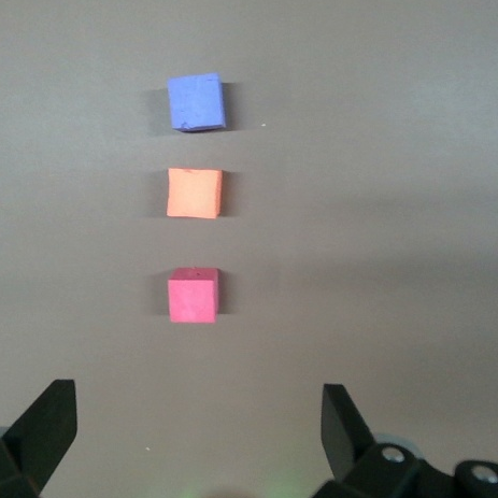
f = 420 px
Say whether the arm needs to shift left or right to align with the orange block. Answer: Left
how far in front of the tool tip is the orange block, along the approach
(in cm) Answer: 36.8 cm
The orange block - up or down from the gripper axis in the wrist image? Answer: Up
